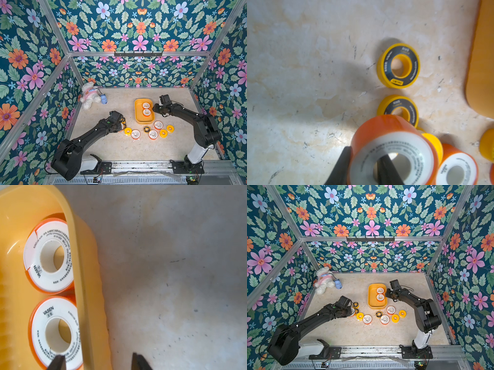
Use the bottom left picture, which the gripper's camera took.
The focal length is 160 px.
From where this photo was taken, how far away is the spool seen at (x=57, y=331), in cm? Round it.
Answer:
I'd estimate 16 centimetres.
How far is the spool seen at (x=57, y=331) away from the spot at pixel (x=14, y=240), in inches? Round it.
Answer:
Close to 5 inches.
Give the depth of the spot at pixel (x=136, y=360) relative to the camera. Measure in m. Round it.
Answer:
About 0.10 metres.
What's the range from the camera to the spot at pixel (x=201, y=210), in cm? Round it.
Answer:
Estimated at 15 centimetres.
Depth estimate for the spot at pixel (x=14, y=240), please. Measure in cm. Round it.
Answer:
It's about 18 centimetres away.
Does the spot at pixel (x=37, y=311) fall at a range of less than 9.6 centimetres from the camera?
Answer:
no
